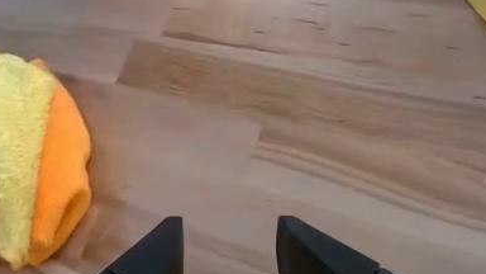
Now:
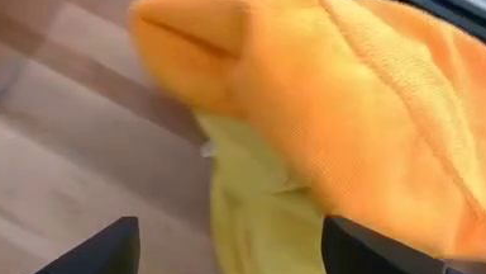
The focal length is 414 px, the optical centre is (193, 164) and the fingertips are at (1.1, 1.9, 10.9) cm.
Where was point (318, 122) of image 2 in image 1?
out of view
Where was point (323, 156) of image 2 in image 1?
out of view
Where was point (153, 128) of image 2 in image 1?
out of view
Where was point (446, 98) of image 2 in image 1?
out of view
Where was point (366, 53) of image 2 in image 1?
out of view
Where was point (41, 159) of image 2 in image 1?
[278, 0]
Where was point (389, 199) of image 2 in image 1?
out of view
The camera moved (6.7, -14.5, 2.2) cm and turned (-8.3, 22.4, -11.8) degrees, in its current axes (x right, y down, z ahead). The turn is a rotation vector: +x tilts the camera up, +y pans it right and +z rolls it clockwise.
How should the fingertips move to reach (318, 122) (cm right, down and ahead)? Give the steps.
In image 1: out of view, so can't triangulate
Estimated depth ≈ 17.9 cm
Right of the camera = (x - centre x) × depth / focal length = (318 - 193) × 17.9 / 414 = 5.4 cm
Down from the camera = (y - centre y) × depth / focal length = (122 - 164) × 17.9 / 414 = -1.8 cm
From the fingertips = (right, down, depth) - fingertips = (5.4, -1.8, 17.9) - (1.1, 1.9, 10.9) = (4.3, -3.7, 7.0) cm
Would the fingertips close on that exact spot? no
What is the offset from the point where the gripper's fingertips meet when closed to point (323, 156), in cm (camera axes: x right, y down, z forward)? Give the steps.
In image 1: out of view, so can't triangulate
Estimated depth ≈ 18.1 cm
Right of the camera = (x - centre x) × depth / focal length = (323 - 193) × 18.1 / 414 = 5.7 cm
Down from the camera = (y - centre y) × depth / focal length = (156 - 164) × 18.1 / 414 = -0.3 cm
From the fingertips = (right, down, depth) - fingertips = (5.7, -0.3, 18.1) - (1.1, 1.9, 10.9) = (4.6, -2.2, 7.2) cm
Would the fingertips close on that exact spot? no
